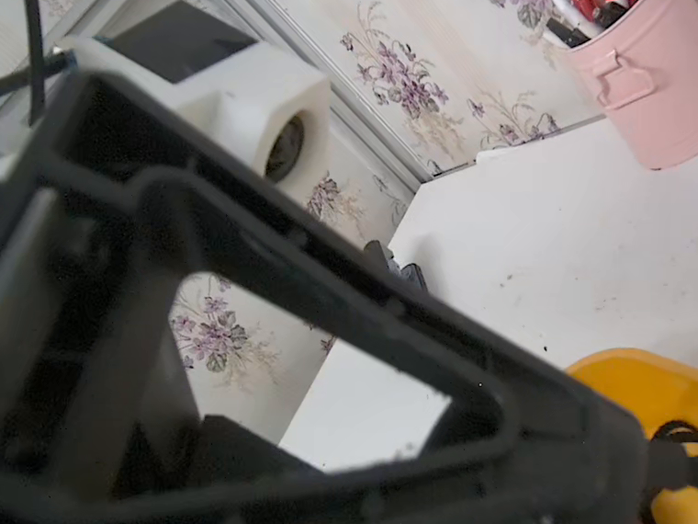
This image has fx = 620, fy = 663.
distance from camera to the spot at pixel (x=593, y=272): 446 millimetres
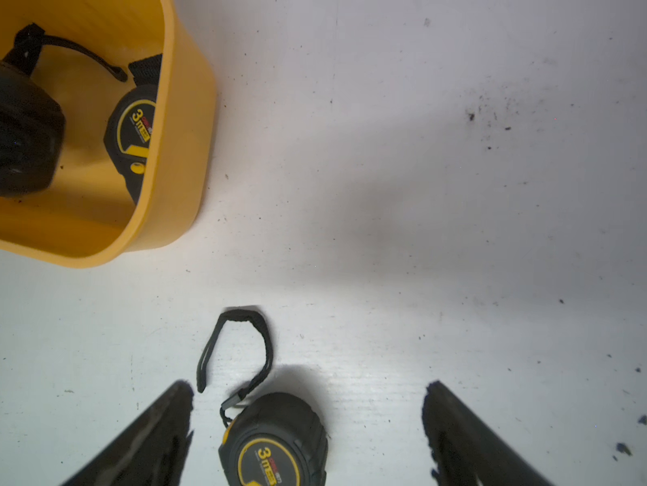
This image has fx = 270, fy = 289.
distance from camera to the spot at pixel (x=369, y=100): 182 millimetres
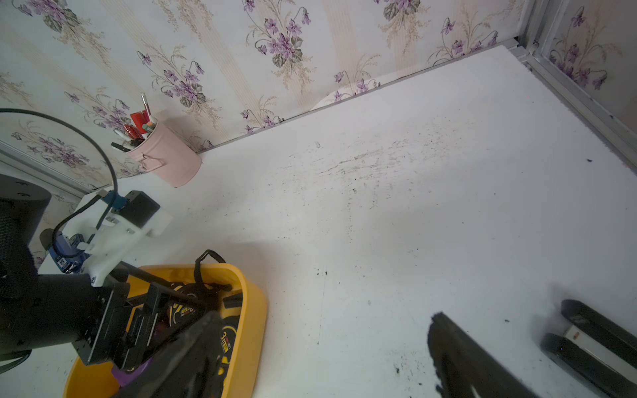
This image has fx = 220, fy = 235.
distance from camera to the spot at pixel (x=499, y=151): 300 millimetres
